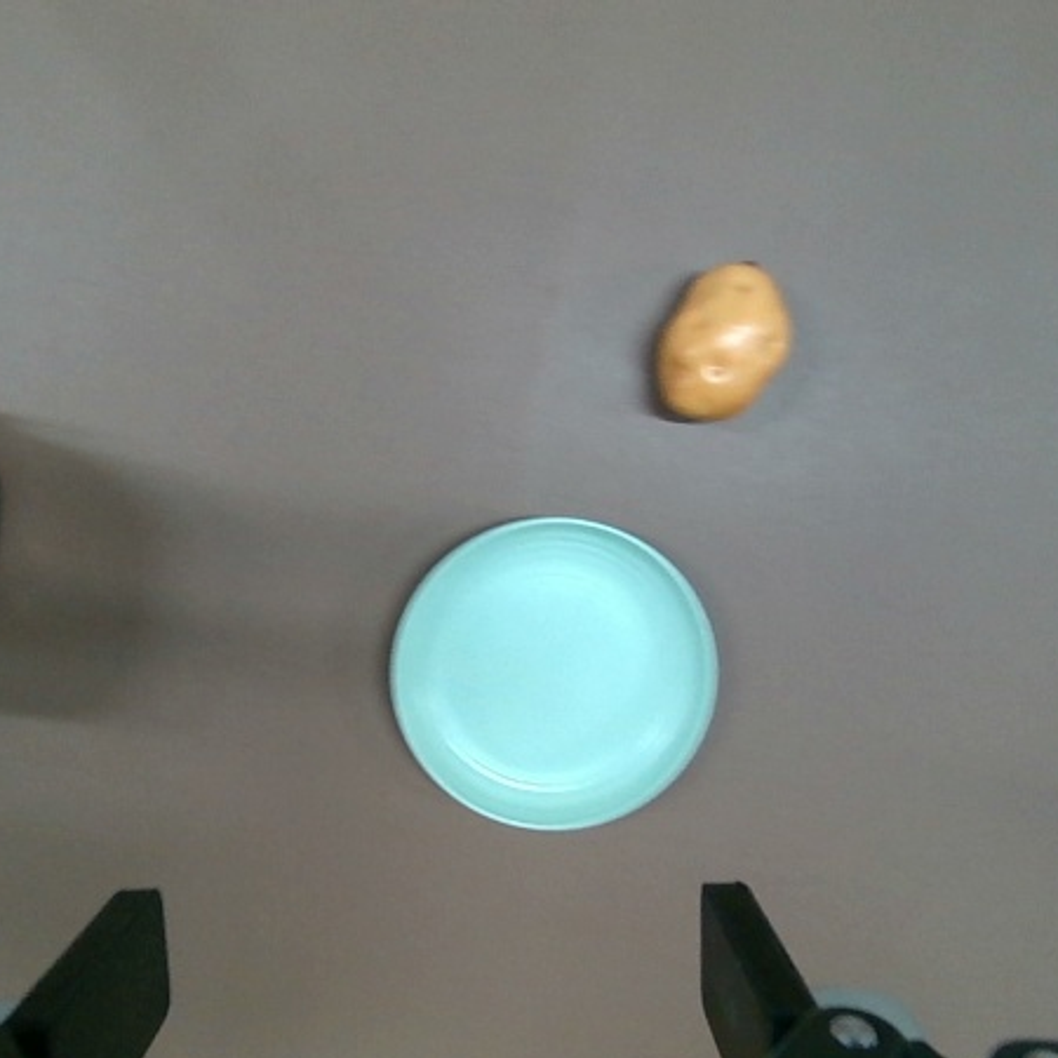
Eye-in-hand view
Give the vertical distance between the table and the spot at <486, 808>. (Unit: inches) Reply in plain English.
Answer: It's 0.8in up.
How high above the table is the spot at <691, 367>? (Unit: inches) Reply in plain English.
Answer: Its height is 1.8in.
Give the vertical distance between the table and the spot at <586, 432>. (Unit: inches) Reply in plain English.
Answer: It's 0.0in up.
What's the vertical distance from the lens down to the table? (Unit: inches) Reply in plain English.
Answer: It's 22.3in up.
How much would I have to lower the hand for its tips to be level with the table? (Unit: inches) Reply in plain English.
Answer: I'd estimate 16.6in.
